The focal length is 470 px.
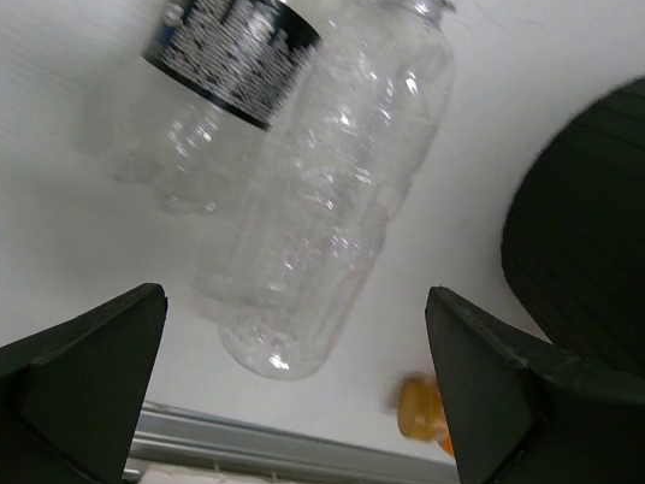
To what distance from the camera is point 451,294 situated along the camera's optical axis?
0.437 feet

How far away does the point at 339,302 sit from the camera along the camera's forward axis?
0.237 metres

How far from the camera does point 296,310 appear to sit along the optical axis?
0.236 meters

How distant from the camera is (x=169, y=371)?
300 mm

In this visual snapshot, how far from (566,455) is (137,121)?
0.531 feet

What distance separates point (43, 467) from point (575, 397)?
0.295ft

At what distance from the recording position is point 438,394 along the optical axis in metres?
0.349

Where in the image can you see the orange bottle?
(421, 413)

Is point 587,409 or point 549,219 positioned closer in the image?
point 587,409

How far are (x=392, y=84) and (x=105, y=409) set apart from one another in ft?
0.494

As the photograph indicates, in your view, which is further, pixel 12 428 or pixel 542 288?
pixel 542 288

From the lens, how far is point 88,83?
20.5cm

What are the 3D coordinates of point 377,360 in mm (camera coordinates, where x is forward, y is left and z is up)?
(343, -40, -86)

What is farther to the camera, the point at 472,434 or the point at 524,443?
the point at 472,434

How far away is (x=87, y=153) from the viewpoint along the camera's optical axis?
0.721 feet

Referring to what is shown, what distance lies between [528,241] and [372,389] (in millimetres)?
158

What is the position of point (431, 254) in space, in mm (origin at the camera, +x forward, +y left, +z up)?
(306, -70, -8)

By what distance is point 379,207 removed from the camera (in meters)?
0.209
